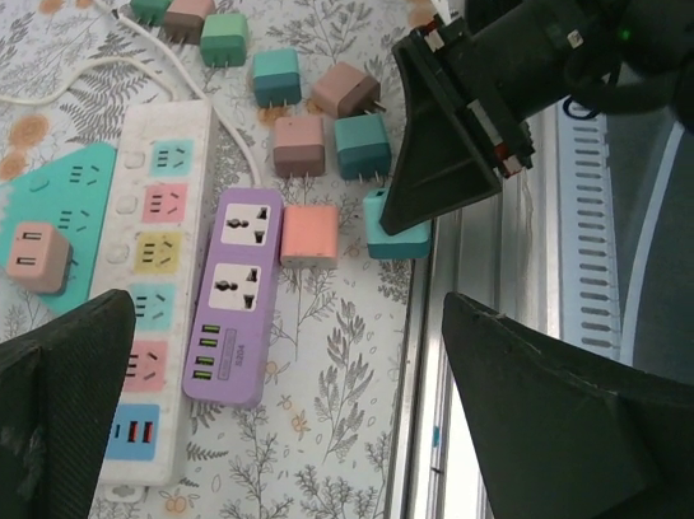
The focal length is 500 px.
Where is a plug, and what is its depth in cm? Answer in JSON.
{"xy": [38, 262], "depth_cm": 32.8}
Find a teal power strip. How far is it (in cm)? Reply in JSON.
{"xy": [64, 193], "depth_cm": 39.9}
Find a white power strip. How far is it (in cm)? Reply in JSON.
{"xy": [157, 213], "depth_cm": 38.7}
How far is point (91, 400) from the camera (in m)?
0.118
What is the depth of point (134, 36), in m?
0.518
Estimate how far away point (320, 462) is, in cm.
32.7
